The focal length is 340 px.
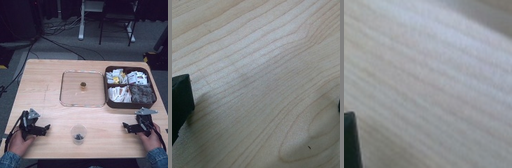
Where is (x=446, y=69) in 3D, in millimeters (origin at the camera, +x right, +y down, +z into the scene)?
(7, -5, 112)

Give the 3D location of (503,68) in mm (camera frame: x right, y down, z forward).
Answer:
(25, -5, 109)

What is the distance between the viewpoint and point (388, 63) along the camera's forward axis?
11.7 centimetres

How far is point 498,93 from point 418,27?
0.124ft

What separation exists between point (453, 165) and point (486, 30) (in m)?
0.048

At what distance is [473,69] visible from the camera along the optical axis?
0.362ft

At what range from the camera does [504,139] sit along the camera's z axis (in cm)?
9.8

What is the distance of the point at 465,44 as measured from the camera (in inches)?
4.55

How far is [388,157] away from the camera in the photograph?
4.02 inches

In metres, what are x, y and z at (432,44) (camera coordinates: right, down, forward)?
(0.002, -0.013, 0.118)

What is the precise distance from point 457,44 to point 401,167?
0.044m

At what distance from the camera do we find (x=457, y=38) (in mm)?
118

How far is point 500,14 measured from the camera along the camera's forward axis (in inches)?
4.69

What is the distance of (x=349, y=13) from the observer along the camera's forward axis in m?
0.131

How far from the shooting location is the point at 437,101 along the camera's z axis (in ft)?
0.353
